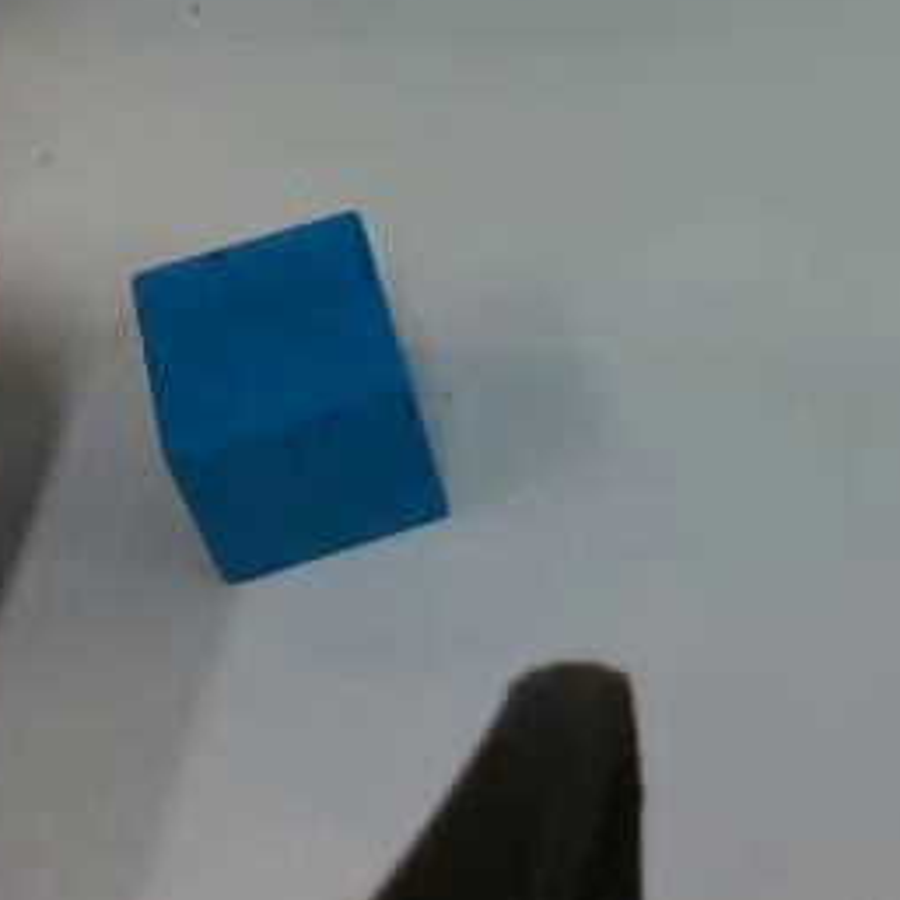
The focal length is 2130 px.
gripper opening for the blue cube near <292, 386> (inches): 1.9
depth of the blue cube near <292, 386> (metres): 0.418
